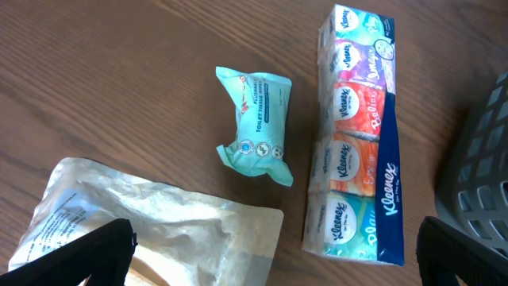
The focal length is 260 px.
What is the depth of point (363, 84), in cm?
24.9
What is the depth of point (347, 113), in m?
0.238
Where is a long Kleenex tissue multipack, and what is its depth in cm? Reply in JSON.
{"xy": [358, 136], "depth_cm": 23.2}
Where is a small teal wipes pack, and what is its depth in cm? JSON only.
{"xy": [255, 123], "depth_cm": 24.1}
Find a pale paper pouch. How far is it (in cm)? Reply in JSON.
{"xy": [151, 226], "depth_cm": 22.5}
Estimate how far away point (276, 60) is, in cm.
32.1
